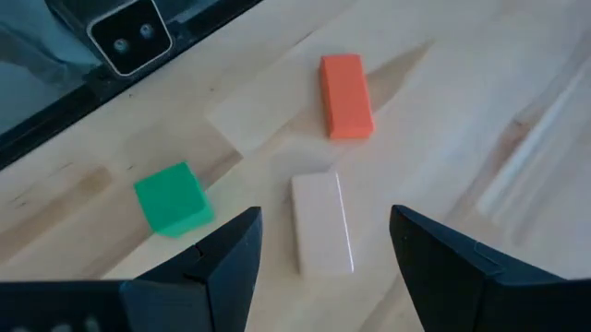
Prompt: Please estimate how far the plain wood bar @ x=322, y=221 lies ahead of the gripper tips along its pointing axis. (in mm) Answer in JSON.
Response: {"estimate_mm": 61}

